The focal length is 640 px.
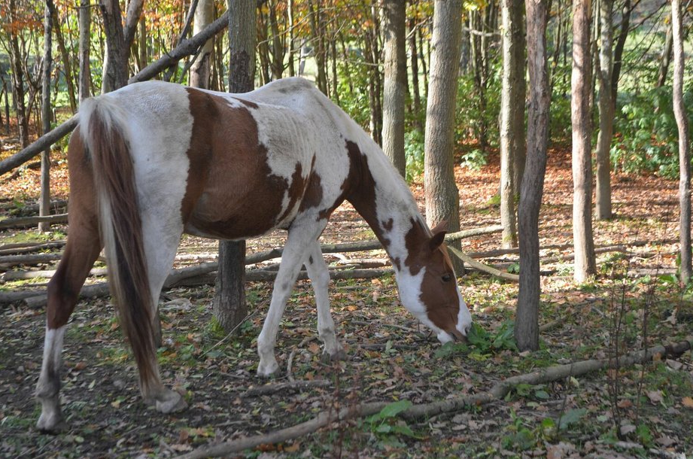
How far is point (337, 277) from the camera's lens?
8.36 meters

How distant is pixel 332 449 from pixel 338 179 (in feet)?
7.48

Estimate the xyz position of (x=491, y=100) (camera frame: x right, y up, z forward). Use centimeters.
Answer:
(496, 441, 2194)

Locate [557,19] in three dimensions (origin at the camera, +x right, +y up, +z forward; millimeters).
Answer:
(8457, 8413, 25835)

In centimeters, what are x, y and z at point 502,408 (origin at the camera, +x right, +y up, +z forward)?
(107, -123, 441)

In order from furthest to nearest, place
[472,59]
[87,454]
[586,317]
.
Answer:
[472,59]
[586,317]
[87,454]

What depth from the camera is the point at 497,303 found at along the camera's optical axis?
24.0ft

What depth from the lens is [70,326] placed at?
20.3ft

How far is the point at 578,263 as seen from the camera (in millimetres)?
7934

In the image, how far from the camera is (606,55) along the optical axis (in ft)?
39.0

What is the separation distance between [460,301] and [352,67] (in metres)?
19.2

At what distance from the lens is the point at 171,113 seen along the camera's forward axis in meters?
4.15

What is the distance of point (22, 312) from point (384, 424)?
14.5 feet

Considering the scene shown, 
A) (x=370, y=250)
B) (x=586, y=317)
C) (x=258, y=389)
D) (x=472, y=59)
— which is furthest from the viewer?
(x=472, y=59)

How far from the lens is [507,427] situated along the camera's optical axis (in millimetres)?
4110

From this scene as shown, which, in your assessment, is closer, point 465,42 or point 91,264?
point 91,264

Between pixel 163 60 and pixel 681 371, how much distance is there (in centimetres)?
497

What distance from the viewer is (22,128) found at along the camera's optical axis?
19351 mm

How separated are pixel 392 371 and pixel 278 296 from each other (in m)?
1.11

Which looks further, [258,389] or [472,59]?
[472,59]

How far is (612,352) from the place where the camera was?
15.6 ft

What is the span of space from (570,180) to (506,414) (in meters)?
15.2

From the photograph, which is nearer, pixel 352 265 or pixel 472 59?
pixel 352 265
